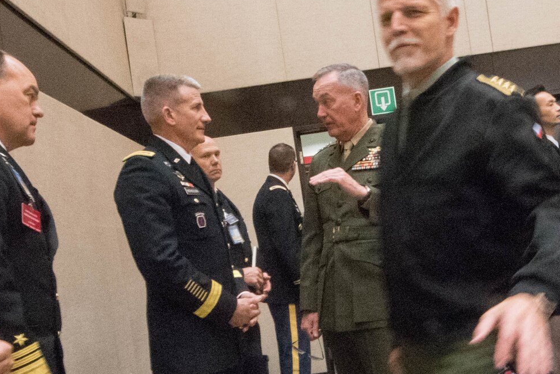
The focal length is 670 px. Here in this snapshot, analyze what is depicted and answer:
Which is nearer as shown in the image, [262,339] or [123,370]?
[123,370]

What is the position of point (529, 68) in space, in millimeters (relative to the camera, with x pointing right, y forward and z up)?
(2065, 5442, 977)

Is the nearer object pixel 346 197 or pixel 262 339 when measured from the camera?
pixel 346 197

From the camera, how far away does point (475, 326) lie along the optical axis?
1191 millimetres

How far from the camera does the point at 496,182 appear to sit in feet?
3.85

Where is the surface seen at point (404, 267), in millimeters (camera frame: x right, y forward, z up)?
(243, 1293, -158)

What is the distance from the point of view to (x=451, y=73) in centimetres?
129

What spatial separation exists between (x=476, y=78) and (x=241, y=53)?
442 centimetres

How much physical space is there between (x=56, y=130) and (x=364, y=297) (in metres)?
1.78

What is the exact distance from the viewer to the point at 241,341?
2309 millimetres

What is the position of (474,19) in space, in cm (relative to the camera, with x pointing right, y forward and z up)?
(160, 546, 138)

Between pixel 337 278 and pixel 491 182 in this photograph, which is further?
pixel 337 278

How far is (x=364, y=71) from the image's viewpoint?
5458mm

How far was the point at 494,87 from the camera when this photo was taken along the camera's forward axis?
3.96 feet

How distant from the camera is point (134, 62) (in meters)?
5.33

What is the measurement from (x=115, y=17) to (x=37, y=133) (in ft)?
7.52

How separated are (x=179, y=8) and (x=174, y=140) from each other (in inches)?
133

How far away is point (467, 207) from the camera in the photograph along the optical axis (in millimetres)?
1193

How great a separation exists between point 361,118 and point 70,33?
6.52ft

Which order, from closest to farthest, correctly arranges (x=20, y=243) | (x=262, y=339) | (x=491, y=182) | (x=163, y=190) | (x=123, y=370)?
(x=491, y=182) → (x=20, y=243) → (x=163, y=190) → (x=123, y=370) → (x=262, y=339)

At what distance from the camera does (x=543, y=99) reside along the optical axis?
3.77 m

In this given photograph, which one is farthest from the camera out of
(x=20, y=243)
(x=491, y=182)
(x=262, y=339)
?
(x=262, y=339)

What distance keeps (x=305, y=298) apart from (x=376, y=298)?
1.31 feet
